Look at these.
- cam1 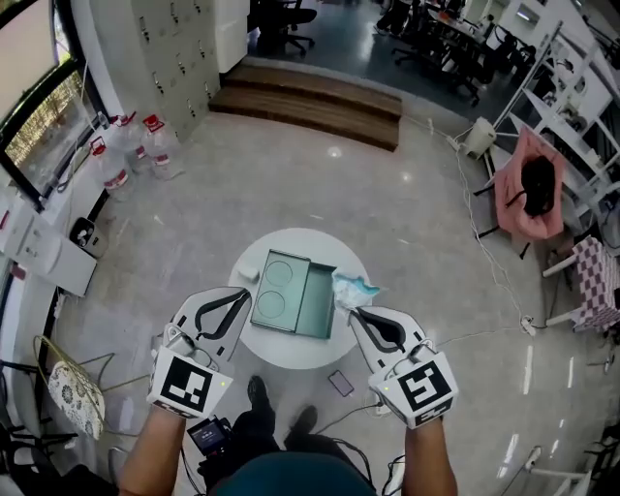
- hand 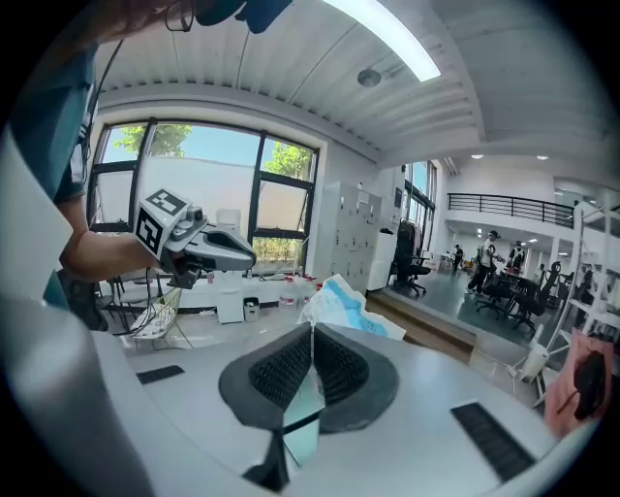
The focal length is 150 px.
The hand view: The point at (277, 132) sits 2.2 metres from the camera.
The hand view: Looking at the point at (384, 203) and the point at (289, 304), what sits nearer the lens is the point at (289, 304).
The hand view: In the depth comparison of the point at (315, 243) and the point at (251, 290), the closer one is the point at (251, 290).
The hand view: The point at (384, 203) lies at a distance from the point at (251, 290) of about 3.6 metres.
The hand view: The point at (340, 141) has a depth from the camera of 2.5 metres.
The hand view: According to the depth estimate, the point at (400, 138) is 2.2 metres from the camera.
